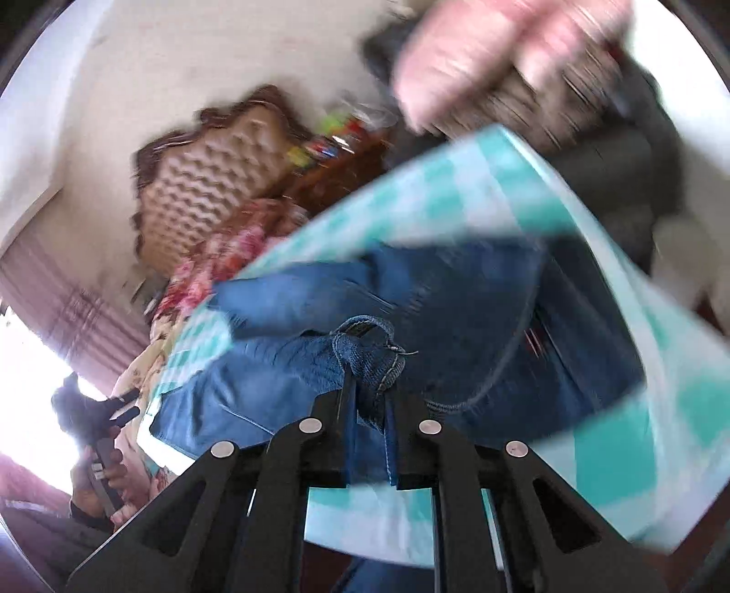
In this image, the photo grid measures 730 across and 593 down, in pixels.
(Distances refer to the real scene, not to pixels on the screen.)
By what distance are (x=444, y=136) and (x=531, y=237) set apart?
50.5 centimetres

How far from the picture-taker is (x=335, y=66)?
1.048 meters

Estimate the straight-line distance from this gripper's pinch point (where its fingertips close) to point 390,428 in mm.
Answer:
48

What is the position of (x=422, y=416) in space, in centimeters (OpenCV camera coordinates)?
(1.8, 3.8, 8.6)

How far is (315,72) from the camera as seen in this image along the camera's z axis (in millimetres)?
1075

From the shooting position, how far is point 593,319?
15.6cm

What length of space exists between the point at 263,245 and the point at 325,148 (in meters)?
0.559

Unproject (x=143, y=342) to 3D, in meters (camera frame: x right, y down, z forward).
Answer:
(-2.345, 0.424, 2.232)

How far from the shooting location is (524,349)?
0.602 feet

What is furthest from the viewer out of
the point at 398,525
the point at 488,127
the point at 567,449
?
the point at 488,127

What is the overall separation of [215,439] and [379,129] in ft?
3.972

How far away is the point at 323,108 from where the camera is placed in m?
1.234

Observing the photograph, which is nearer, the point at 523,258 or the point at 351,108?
the point at 523,258

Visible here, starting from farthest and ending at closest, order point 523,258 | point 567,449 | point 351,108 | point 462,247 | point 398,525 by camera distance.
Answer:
1. point 351,108
2. point 462,247
3. point 523,258
4. point 398,525
5. point 567,449

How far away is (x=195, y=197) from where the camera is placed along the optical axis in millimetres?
1598

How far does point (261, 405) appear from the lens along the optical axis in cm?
34.4

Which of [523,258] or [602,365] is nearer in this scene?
[602,365]

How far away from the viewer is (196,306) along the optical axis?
1058 mm

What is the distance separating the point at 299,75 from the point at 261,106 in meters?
0.265

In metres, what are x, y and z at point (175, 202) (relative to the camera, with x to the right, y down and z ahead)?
(-1.398, -0.730, 1.613)

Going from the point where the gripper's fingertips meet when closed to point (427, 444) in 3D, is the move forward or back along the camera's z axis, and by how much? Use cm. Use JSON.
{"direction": "back", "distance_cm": 5.7}

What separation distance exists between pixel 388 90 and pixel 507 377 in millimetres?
1229

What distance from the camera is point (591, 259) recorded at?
0.183 meters

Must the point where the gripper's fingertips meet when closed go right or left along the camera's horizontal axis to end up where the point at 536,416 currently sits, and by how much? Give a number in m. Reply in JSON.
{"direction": "right", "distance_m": 0.112}

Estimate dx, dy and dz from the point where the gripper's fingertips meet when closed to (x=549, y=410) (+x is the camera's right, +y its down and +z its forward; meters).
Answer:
(0.121, 0.036, 0.020)

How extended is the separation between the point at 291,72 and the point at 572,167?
1.381 m

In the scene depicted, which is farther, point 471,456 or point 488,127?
point 488,127
